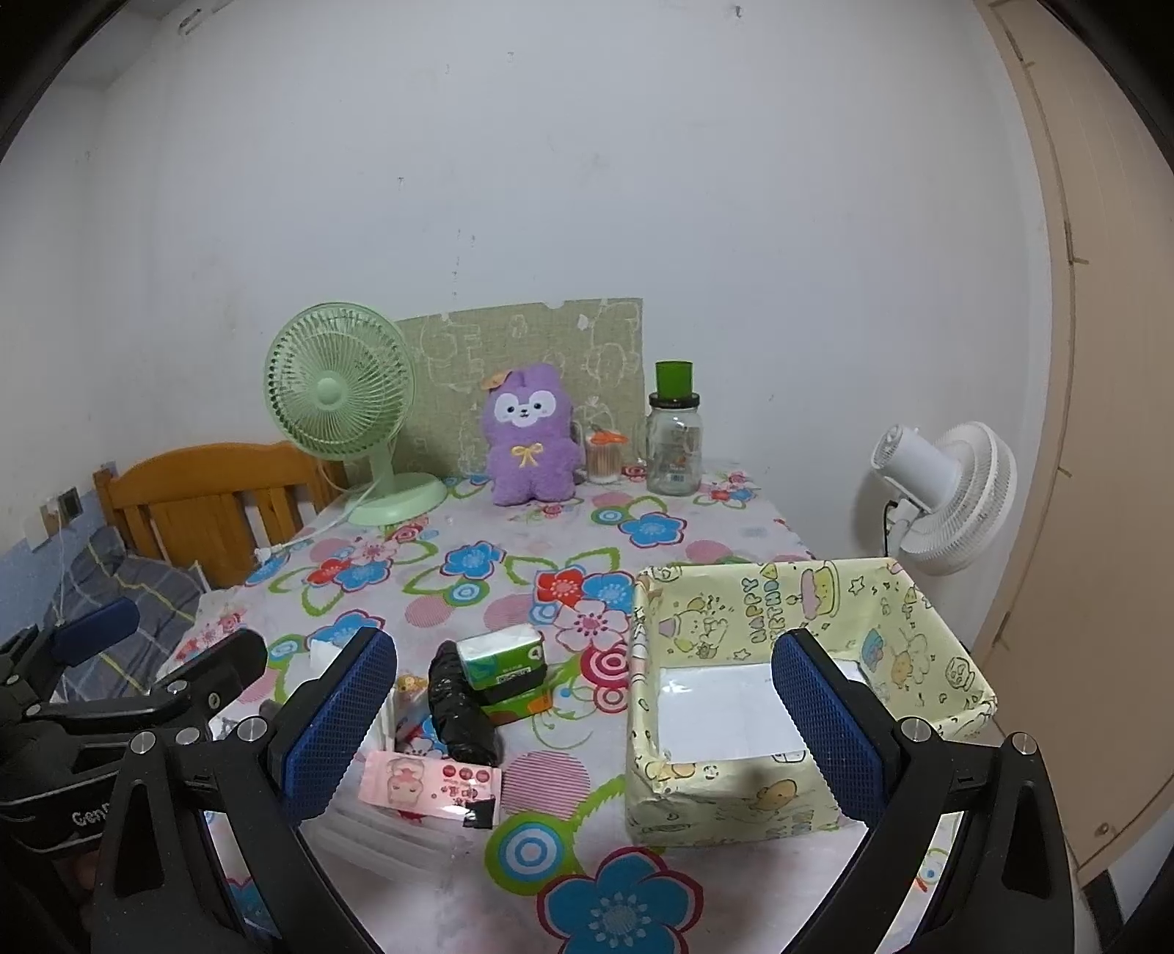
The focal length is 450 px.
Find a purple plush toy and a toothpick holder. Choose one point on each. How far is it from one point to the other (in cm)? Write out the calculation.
Purple plush toy: pixel (529, 437), depth: about 63.7 cm
Toothpick holder: pixel (606, 454), depth: about 68.4 cm
Offset in the image plane: about 11.3 cm
Depth offset = 68.4 - 63.7 = 4.7 cm
Total distance = sqrt(offset in the image plane^2 + depth offset^2) = sqrt(11.3^2 + 4.7^2) = 12.2 cm
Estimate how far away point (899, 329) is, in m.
0.664
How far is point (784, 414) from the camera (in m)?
0.741
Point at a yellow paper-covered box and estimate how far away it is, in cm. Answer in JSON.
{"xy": [722, 715], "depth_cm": 28.0}
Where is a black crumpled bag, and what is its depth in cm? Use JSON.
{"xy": [458, 704], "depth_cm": 25.8}
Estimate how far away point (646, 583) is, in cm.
28.2
